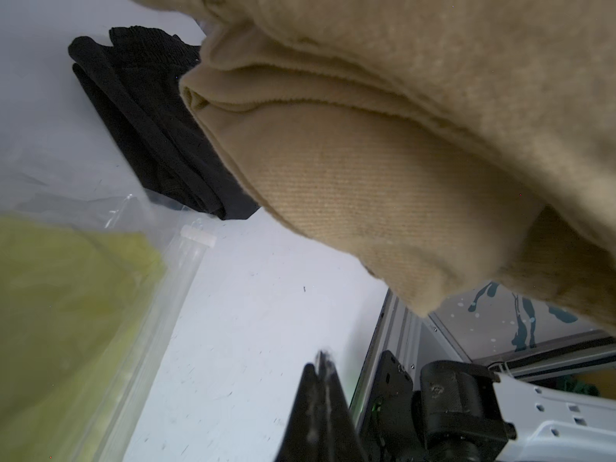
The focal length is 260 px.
What's the depth to the spot at pixel x=109, y=366? A rough figure will do.
Answer:
~209 mm
What's the depth to the spot at pixel x=32, y=153? A rough figure will do.
Answer:
~243 mm
What's the depth to the spot at pixel x=53, y=140? A rough figure will do.
Answer:
~260 mm
